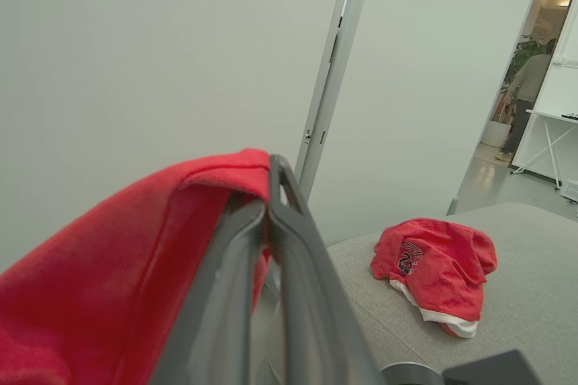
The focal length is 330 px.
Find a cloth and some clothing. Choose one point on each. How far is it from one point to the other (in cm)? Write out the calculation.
Cloth: at (435, 254), depth ≈ 46.3 cm
Clothing: at (521, 105), depth ≈ 368.8 cm
Offset in the image plane ≈ 287.9 cm
Depth offset = 368.8 - 46.3 = 322.5 cm
Distance = √(offset in the image plane² + depth offset²) = √(287.9² + 322.5²) = 432.3 cm
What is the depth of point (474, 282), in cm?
45.4
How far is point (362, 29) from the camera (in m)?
0.800
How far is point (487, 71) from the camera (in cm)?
122.4
